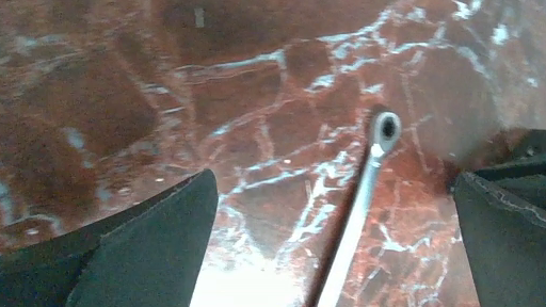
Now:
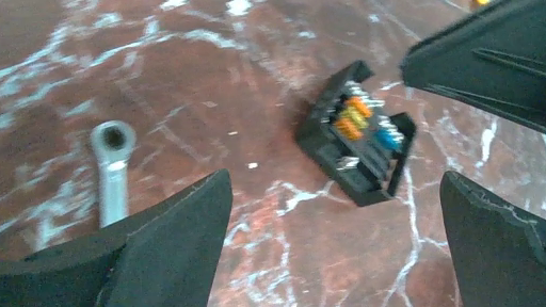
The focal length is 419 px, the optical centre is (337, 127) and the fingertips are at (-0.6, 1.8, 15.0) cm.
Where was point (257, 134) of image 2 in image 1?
[466, 162]
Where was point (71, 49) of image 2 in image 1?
[387, 32]
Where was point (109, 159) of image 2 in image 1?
[379, 145]
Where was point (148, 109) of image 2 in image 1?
[412, 108]
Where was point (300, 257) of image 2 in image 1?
[449, 285]
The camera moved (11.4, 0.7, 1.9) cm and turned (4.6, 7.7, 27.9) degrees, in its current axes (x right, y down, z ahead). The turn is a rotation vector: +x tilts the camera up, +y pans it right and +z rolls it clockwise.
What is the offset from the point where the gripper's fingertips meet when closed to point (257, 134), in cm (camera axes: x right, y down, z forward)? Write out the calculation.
Match in image 1: (466, 162)
Lens distortion: small
With the camera's turn undone = (466, 162) rotated by (-4.6, -7.7, -27.9) degrees = (418, 144)
Parallax in x = 418 − 257 = 161 px
Pixels from centre = 418 − 337 = 81 px
Depth = (focal length × move right − pixels from centre × move ahead) ÷ parallax = (419 × 11.4 − 81 × 1.9) ÷ 161 = (4776.6 − 153.9) ÷ 161 = 4622.7 ÷ 161 = 28.7 cm
Right of the camera = (x − centre x) × depth ÷ focal length = (257 − 337) × 28.7 ÷ 419 = -5.5 cm
Down from the camera = (y − centre y) × depth ÷ focal length = (134 − 127) × 28.7 ÷ 419 = 0.5 cm
Offset = (right, down, depth) − fingertips = (-5.5, 0.5, 28.7) − (-0.6, 1.8, 15.0) = (-4.9, -1.3, 13.7) cm
Between the fingers? no
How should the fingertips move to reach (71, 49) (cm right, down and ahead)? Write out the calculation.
Match in image 1: (387, 32)
Lens distortion: small
With the camera's turn undone = (387, 32) rotated by (-4.6, -7.7, -27.9) degrees = (291, 67)
Parallax in x = 291 − 71 = 220 px
Pixels from centre = 291 − 337 = -46 px
Depth = (focal length × move right − pixels from centre × move ahead) ÷ parallax = (419 × 11.4 − (-46) × 1.9) ÷ 220 = (4776.6 − (-87.4)) ÷ 220 = 4864 ÷ 220 = 22.1 cm
Right of the camera ≈ -14.2 cm
Down from the camera ≈ -4.1 cm
Offset = (right, down, depth) − fingertips = (-14.2, -4.1, 22.1) − (-0.6, 1.8, 15.0) = (-13.6, -5.9, 7.1) cm
Between the fingers? no
